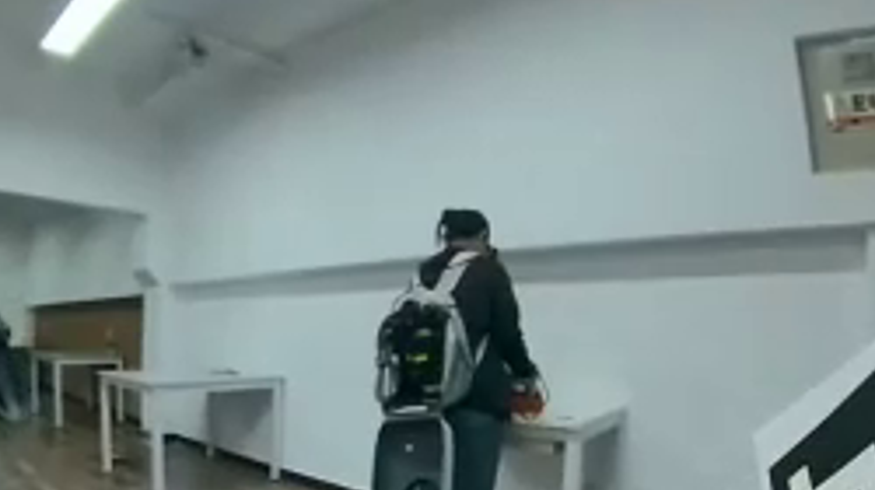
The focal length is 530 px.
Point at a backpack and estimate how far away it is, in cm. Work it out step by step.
Position in the image: (428, 362)
Endpoints: (430, 288), (430, 414)
Span in the image = 414 - 288 = 126 px
Physical span ≈ 41.3 cm
Distance = focal length × physical span / span in the image = 530 × 41.3 / 126 = 173.7 cm
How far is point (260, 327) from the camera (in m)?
3.697
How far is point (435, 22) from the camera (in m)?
2.691
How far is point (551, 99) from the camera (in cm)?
230.0
